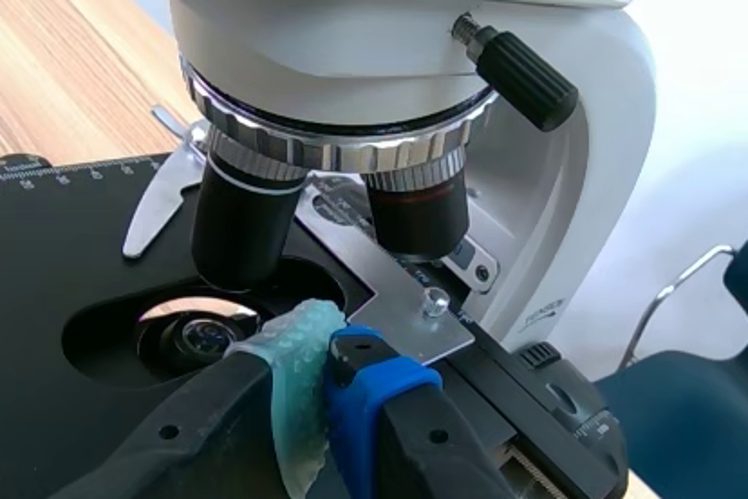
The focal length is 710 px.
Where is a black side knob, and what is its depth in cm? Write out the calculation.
Pixel: (523, 78)
Edge pixels: (458, 18), (567, 118)
Apparent size = sqrt((567 - 458)**2 + (118 - 18)**2) = 148 px
Physical size ~ 2.6 cm
Depth = focal length * physical size / apparent size = 710 * 2.6 / 148 = 12.5 cm
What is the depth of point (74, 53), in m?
0.606
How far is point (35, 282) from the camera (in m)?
0.168
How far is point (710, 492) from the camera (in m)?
0.965
